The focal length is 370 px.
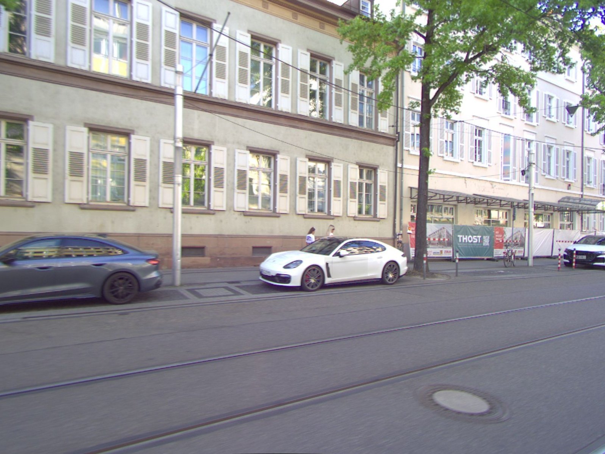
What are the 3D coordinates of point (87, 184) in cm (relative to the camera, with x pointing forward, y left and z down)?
(1196, 712, -137)

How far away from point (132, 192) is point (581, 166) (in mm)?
34380

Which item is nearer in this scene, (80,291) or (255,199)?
(80,291)

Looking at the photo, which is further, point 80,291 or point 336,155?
point 336,155

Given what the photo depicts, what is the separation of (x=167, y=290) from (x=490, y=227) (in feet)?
66.6

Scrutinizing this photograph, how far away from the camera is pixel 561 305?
8.25 meters

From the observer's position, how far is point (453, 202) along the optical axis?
22.4 m

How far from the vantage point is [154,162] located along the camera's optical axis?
12868 mm

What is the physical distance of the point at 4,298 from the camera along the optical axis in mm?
6623

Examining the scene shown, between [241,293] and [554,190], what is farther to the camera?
[554,190]

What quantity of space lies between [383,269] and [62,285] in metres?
8.68

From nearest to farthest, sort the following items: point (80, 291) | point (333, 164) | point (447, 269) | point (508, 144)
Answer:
1. point (80, 291)
2. point (447, 269)
3. point (333, 164)
4. point (508, 144)

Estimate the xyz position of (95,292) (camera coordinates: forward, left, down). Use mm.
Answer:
(7455, 4283, 1303)

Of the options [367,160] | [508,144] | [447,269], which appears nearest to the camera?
[447,269]

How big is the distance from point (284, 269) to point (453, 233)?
1454cm

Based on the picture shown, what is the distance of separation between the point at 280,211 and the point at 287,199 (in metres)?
0.59

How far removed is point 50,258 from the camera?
7000 mm

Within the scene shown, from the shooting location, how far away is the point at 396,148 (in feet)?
64.7

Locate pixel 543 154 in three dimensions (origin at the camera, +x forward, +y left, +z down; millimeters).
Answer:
(28581, -17736, -5147)

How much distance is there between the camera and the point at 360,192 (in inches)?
734

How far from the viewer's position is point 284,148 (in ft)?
52.1

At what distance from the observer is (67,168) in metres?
11.4

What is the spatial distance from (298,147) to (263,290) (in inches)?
325
